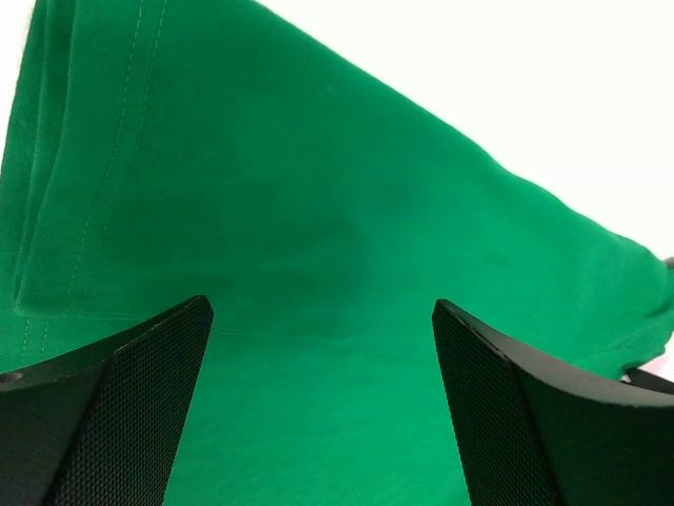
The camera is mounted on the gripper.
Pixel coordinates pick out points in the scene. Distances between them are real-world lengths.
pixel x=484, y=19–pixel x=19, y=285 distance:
20.8 cm
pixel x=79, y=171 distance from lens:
13.1 cm
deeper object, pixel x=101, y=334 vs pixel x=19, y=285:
pixel x=101, y=334
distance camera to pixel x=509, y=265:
26.1 cm
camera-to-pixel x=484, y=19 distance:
17.5 cm
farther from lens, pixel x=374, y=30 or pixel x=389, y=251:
pixel x=389, y=251
